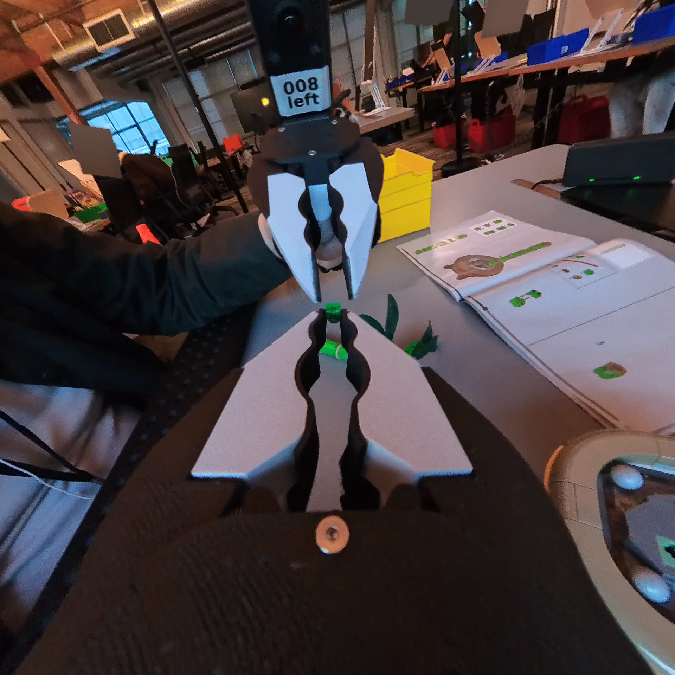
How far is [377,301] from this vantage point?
37.6 centimetres

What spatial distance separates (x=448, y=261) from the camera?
1.299 ft

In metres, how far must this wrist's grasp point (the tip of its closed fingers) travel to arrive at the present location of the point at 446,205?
0.520

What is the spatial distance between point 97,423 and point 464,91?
4.105 m

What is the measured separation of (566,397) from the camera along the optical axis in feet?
0.697

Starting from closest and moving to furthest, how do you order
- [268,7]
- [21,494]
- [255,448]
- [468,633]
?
1. [468,633]
2. [255,448]
3. [268,7]
4. [21,494]

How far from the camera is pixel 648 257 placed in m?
0.277

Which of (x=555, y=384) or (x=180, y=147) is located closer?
(x=555, y=384)

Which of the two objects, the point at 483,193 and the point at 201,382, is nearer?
the point at 201,382

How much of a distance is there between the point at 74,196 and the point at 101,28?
376.2 centimetres

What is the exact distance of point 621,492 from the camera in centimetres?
12.7

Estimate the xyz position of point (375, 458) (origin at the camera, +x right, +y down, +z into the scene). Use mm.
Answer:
(9, 30, 69)

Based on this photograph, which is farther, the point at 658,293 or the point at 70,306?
the point at 70,306

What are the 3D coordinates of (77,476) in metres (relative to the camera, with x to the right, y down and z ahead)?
(-0.258, 0.137, 0.281)

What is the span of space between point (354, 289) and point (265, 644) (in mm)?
136

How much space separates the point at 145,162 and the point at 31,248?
3160 mm

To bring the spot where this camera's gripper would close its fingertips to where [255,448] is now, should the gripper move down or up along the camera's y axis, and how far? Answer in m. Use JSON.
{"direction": "down", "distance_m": 0.040}

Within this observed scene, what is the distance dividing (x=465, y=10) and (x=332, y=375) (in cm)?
375.9

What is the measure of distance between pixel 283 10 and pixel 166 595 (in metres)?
0.243

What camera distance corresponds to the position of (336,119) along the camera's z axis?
0.707 ft

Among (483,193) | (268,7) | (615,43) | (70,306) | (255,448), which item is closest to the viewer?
(255,448)

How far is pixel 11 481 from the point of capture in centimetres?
25.2

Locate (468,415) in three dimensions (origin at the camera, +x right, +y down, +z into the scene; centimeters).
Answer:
(3.6, 2.1, 7.8)

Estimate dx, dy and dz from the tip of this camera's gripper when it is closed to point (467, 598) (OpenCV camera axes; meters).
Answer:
(0.021, 0.053, -0.110)

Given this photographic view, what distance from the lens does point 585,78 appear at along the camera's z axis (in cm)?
173.2

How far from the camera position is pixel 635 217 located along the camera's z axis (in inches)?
14.02

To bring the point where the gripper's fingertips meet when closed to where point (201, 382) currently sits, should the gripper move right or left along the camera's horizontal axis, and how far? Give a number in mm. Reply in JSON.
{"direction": "left", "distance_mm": 148}
